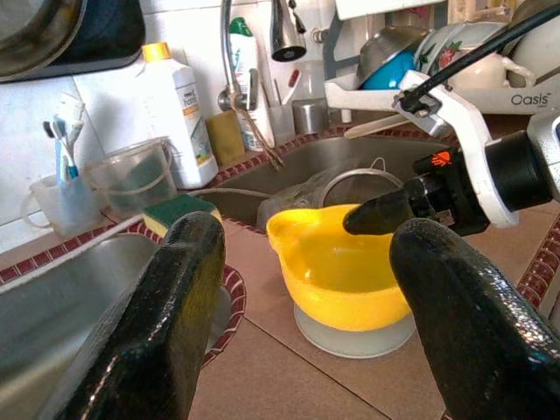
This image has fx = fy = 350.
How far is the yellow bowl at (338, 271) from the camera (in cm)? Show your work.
True size ≈ 11.6 cm
Edge pixels: (322, 209), (360, 358)
Size in the image = √((360 − 322)² + (358 − 209)²) = 154 px
Depth = focal length × true size / size in the image = 350 × 11.6 / 154 = 26.4 cm
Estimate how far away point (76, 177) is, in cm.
49.3
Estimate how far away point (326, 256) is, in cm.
28.8
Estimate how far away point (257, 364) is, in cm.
25.5
